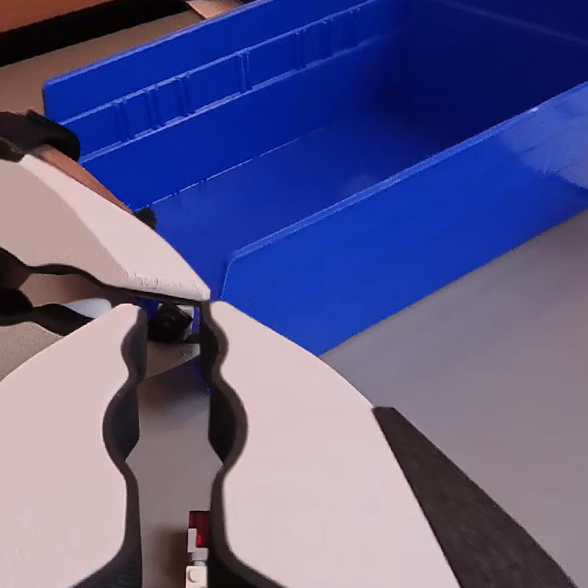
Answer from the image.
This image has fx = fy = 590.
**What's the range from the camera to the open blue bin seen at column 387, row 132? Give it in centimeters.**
about 47.7 centimetres

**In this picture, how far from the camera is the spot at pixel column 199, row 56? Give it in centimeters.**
about 40.1 centimetres

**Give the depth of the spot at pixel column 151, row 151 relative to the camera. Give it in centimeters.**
about 40.2 centimetres

